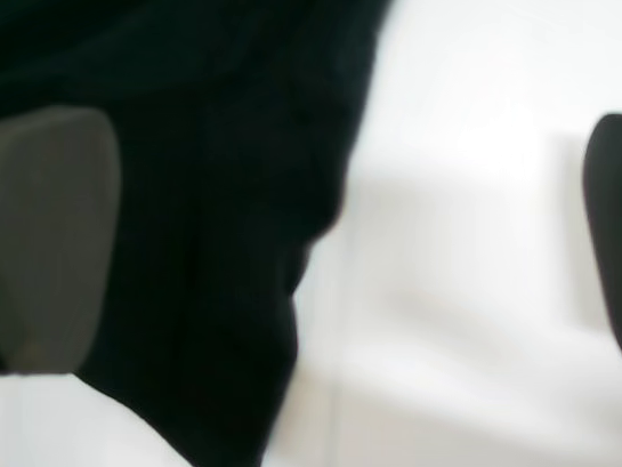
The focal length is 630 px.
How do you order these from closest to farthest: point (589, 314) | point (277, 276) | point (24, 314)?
point (24, 314) → point (589, 314) → point (277, 276)

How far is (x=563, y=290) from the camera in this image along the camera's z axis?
0.143 metres

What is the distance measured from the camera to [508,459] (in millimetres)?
154

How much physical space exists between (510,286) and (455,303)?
0.016 meters

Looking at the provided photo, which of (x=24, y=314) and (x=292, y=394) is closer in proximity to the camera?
(x=24, y=314)

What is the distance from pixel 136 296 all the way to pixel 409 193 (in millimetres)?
114

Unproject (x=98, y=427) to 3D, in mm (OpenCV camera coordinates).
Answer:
(-84, 77, 260)

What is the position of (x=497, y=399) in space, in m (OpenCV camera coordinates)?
(0.046, 0.041, 0.155)

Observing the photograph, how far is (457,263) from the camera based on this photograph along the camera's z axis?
0.523 feet

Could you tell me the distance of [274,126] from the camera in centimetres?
18.2

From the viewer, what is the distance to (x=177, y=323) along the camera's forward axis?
221mm

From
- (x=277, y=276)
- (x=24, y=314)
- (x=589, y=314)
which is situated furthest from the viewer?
(x=277, y=276)

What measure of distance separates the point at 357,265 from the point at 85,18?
0.131m

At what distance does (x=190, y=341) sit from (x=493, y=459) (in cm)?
10.7

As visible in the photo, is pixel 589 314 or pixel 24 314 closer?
pixel 24 314

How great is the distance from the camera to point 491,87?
15.1cm

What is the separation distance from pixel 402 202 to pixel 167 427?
0.121 meters

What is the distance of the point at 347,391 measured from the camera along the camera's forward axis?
0.599 feet

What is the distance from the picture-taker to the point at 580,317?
0.464 ft

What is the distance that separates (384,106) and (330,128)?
0.055 ft

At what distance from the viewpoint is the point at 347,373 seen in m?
0.182

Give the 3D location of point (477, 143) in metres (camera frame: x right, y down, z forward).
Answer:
(0.042, -0.023, 0.154)
